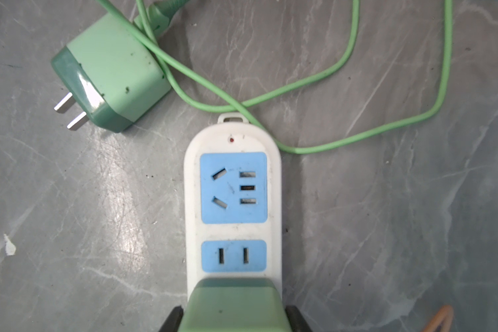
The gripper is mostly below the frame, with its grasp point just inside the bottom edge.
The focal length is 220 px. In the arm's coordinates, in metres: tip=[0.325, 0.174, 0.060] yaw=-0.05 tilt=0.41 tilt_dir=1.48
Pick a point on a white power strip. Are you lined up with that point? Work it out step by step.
White power strip: at (194, 204)
Spot straight below the gripper: (238, 318)
Offset right in the picture ≈ -0.022 m
Offset up in the picture ≈ 0.044 m
Picture right, in the arm's axes = (cos(yaw), sin(yaw)) = (cos(-0.05), sin(-0.05)) = (0.999, -0.050)
Picture up, in the arm's axes = (-sin(yaw), cos(yaw)) = (0.050, 0.999)
Move = offset right × picture right + offset up × picture up = -0.022 × (0.999, -0.050) + 0.044 × (0.050, 0.999) = (-0.020, 0.045) m
Goal = tip + move = (0.325, 0.174) + (-0.020, 0.045) = (0.305, 0.219) m
Length of the move = √((-0.020)² + 0.045²) = 0.049 m
Lined up (within 0.02 m)? 0.049 ≥ 0.02, so no
